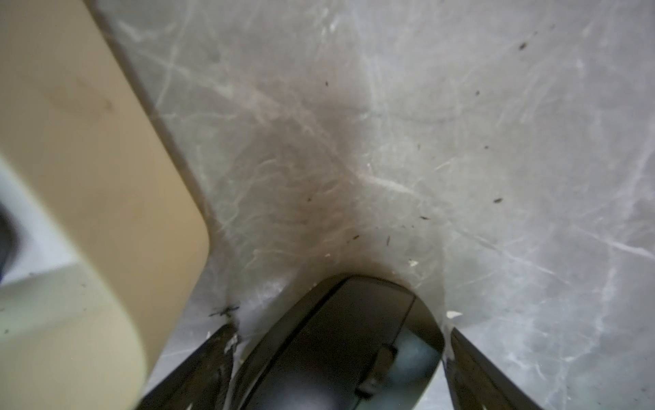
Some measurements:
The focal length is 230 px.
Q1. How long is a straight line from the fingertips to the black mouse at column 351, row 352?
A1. The black mouse at column 351, row 352 is 0.9 inches away.

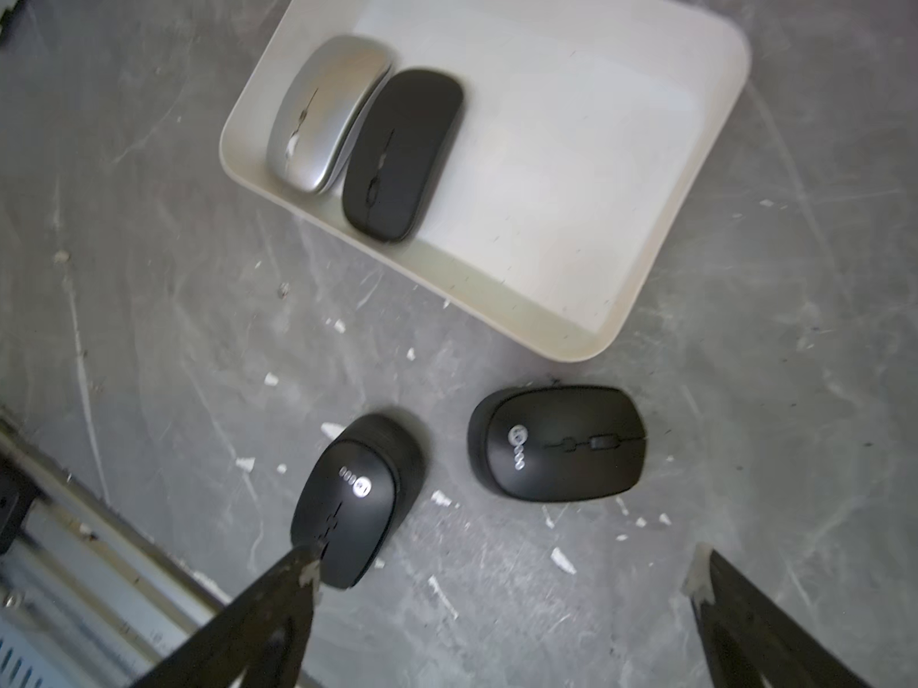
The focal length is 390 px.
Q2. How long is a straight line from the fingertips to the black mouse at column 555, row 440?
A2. The black mouse at column 555, row 440 is 4.6 inches away.

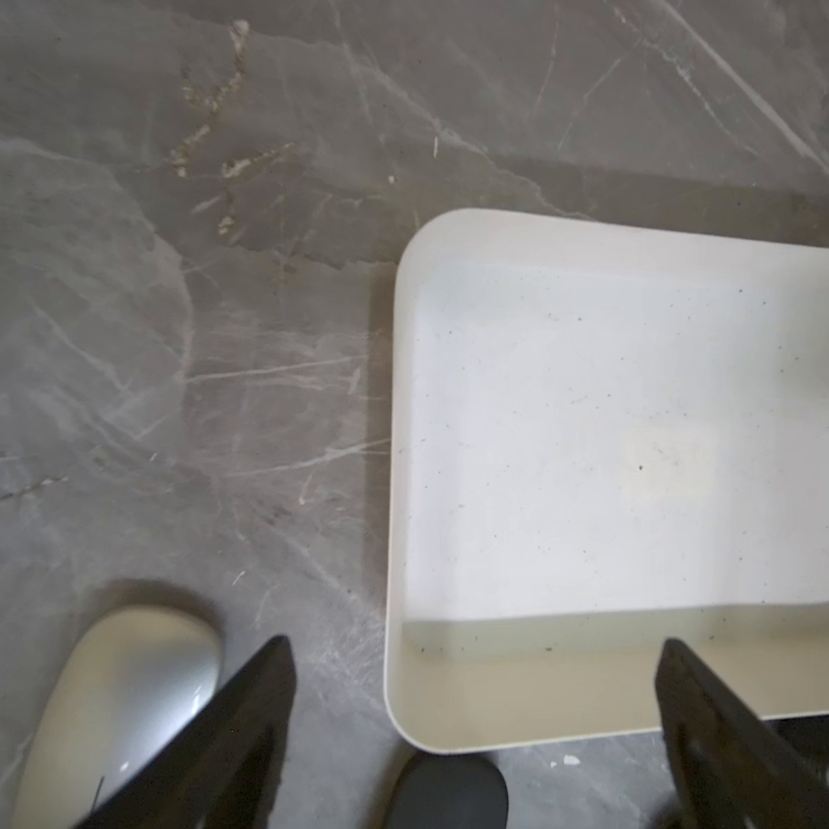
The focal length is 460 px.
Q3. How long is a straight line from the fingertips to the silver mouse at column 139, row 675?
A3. The silver mouse at column 139, row 675 is 6.7 inches away.

